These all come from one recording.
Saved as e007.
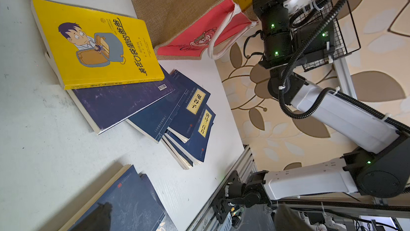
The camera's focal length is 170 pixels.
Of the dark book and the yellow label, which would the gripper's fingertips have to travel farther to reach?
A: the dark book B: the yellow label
B: the yellow label
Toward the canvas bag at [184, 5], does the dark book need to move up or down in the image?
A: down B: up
B: up
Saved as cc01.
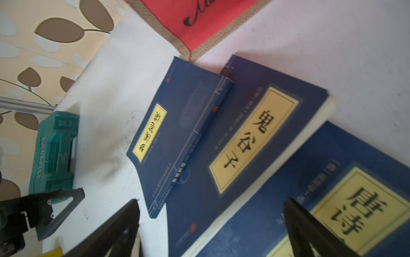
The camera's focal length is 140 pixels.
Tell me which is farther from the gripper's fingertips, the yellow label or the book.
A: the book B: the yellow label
A: the book
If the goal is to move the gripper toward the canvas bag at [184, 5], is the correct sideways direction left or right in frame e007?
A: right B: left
B: left
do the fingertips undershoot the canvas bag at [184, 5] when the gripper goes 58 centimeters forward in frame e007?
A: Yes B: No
B: No
